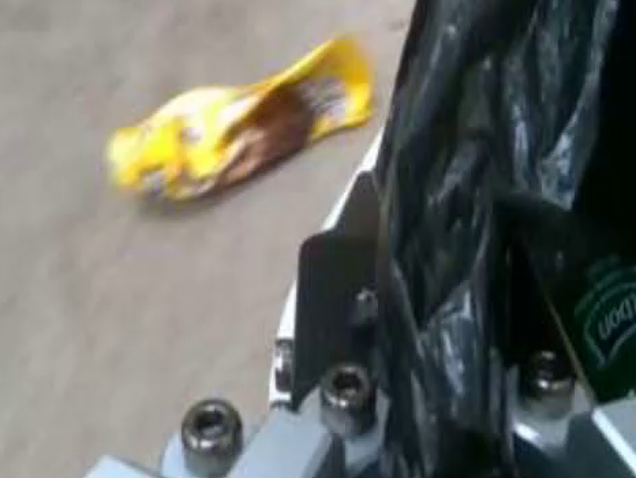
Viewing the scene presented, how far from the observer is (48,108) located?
52.0 cm

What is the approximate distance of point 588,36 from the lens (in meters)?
0.11

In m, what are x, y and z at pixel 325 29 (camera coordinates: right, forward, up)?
(0.006, 0.518, 0.122)

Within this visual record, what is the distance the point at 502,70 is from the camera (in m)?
0.11

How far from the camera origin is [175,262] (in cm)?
45.9

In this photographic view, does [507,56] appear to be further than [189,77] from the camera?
No

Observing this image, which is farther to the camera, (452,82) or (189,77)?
(189,77)

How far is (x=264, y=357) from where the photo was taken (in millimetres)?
424

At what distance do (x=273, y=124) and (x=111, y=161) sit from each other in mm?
130

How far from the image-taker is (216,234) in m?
0.46

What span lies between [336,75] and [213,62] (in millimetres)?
112

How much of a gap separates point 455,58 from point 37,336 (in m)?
0.41

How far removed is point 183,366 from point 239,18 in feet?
0.73

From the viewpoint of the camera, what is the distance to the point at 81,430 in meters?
0.42

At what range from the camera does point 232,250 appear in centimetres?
45.6

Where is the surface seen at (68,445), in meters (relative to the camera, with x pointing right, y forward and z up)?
(-0.158, 0.420, -0.098)

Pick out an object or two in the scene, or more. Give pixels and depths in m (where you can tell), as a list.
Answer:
- green label [625, 314]
- black bag [478, 74]: 0.107 m

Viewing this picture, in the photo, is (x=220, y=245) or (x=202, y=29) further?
(x=202, y=29)
